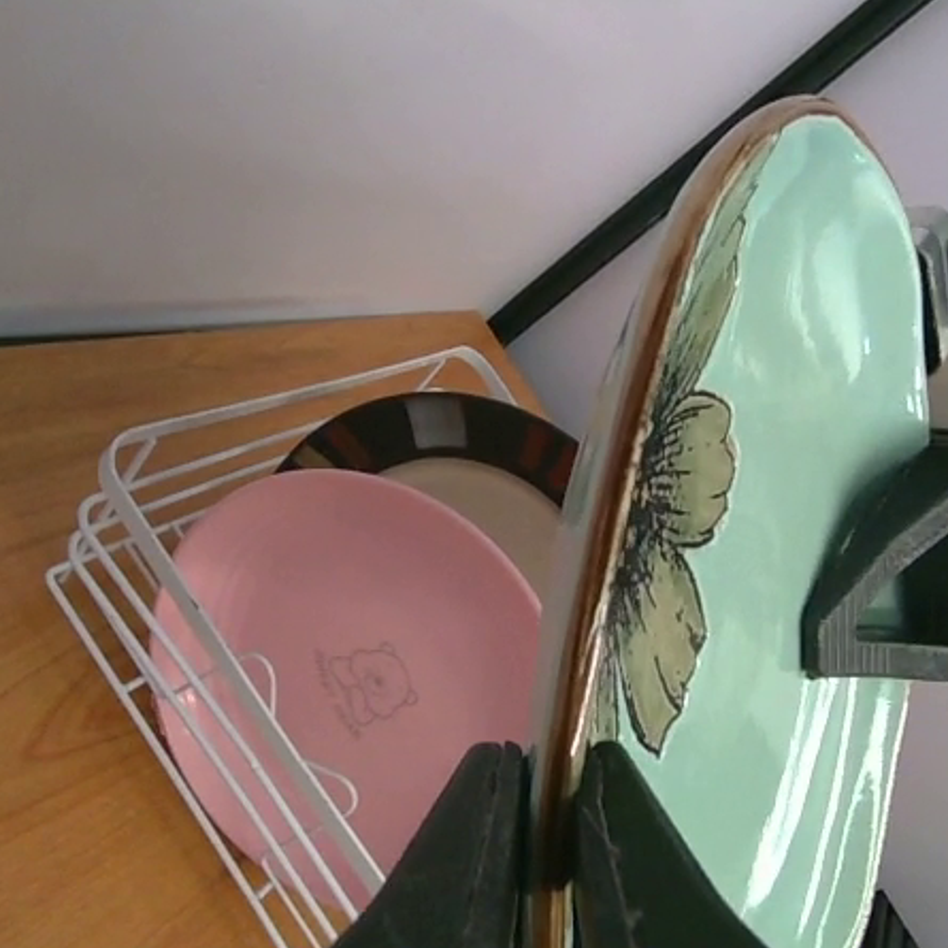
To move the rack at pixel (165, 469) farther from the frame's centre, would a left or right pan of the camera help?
right
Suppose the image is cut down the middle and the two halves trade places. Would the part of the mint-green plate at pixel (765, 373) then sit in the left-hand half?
yes
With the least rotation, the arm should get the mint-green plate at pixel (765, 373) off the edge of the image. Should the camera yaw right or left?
left
